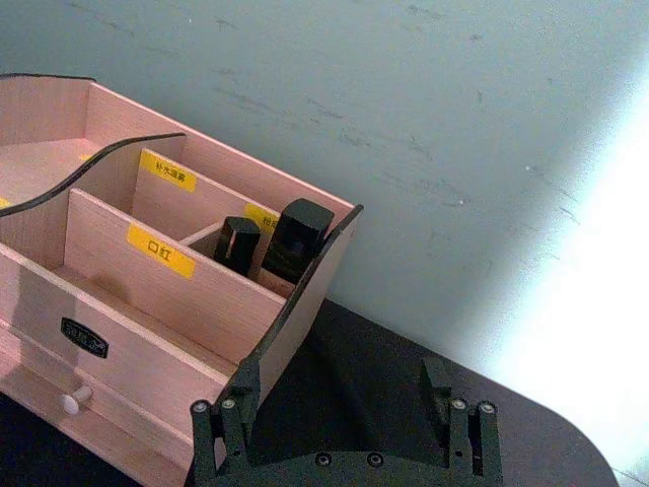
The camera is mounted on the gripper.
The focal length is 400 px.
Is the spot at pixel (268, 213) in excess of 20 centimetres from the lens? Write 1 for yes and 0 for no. 1
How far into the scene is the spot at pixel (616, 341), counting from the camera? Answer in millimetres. 387 millimetres
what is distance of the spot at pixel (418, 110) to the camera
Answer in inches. 14.2 inches
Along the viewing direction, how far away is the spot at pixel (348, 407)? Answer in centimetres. 31.0 centimetres
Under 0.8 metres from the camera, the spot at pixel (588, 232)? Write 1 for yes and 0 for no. 1
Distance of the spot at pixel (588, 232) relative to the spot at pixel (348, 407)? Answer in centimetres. 26.5 centimetres
